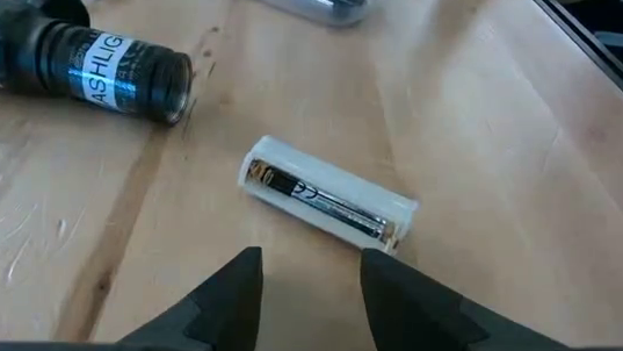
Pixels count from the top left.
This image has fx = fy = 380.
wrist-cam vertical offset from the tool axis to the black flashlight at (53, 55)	up by 0.058 metres
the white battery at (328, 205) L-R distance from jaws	right by 0.006 metres
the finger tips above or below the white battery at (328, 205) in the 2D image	below
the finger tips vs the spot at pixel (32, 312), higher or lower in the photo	higher
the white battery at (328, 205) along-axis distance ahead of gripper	0.011 metres
